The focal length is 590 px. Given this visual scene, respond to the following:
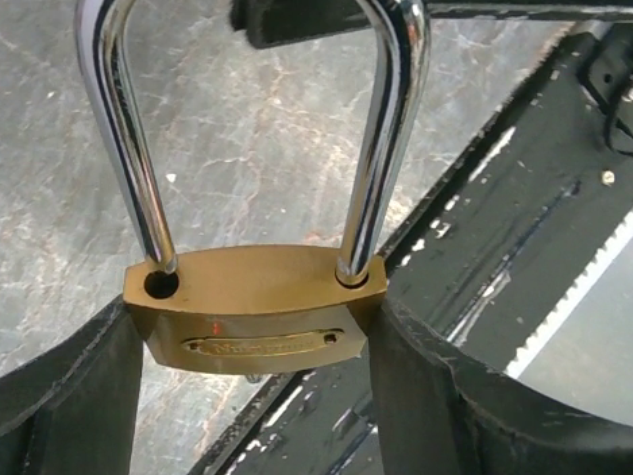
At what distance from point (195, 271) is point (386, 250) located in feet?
0.814

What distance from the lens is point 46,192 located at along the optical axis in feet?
0.954

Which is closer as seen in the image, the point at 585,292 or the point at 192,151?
the point at 192,151

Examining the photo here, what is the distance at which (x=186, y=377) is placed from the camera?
33.8cm

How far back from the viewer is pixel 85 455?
3.38 inches

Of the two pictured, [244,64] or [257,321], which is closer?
[257,321]

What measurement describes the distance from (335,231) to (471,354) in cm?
13.0

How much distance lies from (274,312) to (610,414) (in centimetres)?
41.4

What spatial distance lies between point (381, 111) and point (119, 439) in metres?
0.076

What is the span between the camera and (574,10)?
0.099 m

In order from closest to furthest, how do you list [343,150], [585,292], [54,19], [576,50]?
[54,19]
[343,150]
[576,50]
[585,292]

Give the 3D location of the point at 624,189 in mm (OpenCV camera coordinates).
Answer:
(205, -32, 409)

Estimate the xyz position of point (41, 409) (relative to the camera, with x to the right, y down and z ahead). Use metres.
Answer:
(-0.036, 0.022, 0.073)

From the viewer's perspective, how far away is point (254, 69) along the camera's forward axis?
31.4 cm

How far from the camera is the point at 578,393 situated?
437 millimetres

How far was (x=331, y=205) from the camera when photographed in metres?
0.346

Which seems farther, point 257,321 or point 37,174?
point 37,174

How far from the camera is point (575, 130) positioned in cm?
38.9

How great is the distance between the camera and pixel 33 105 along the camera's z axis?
0.919 feet

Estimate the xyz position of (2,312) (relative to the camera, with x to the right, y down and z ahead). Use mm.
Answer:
(-166, 40, 295)

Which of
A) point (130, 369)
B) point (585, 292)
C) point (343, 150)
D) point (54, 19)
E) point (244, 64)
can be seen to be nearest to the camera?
point (130, 369)

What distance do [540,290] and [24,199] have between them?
0.325 m

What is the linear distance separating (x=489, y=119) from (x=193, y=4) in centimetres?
19.1
